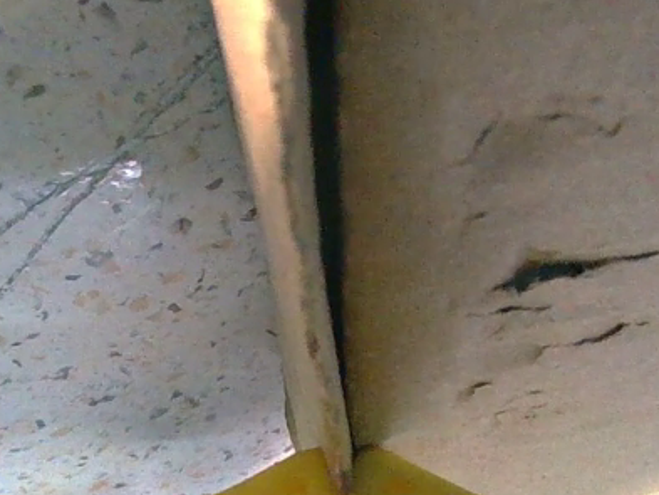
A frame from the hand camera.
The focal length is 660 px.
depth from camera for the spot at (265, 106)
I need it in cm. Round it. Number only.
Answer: 5
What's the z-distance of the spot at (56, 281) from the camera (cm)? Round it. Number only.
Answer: 10
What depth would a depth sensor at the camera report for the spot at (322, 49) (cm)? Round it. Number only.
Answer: 7
